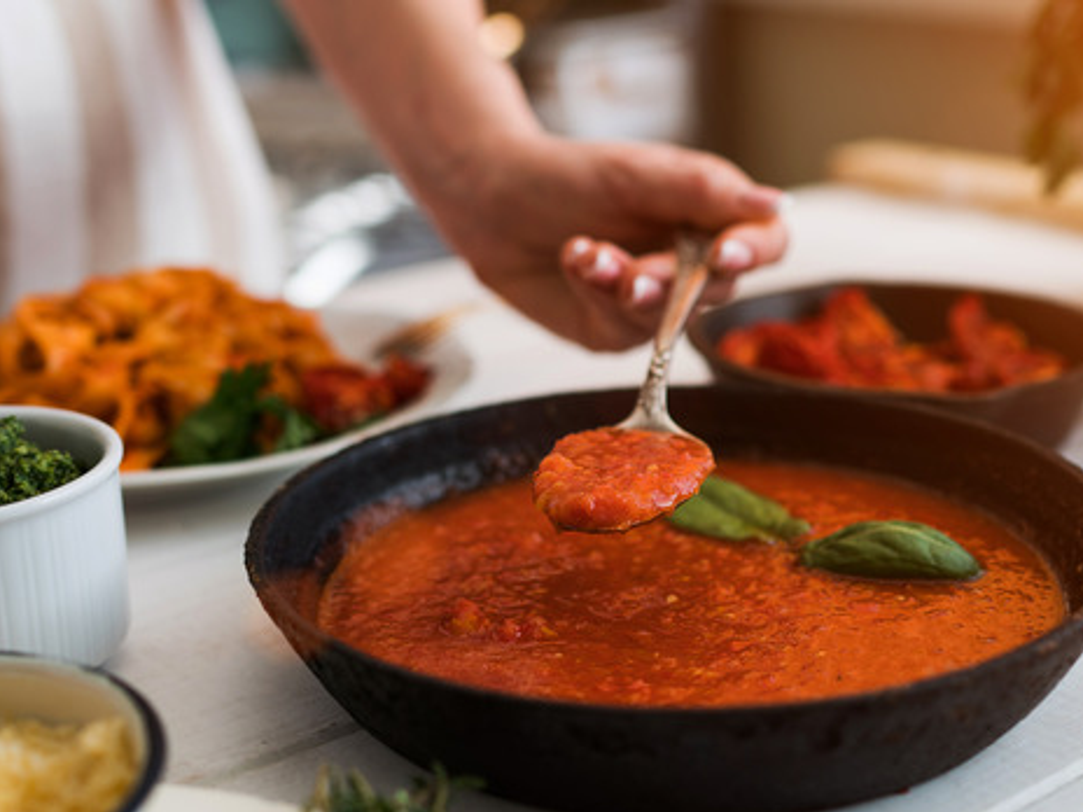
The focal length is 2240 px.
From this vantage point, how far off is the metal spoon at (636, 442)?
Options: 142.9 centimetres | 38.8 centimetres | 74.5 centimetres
74.5 centimetres

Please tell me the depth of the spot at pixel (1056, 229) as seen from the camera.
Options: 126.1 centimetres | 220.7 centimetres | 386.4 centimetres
126.1 centimetres

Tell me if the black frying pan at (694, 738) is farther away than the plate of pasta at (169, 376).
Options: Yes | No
No

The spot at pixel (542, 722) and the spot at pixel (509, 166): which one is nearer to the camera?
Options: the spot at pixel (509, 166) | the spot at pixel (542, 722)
the spot at pixel (542, 722)

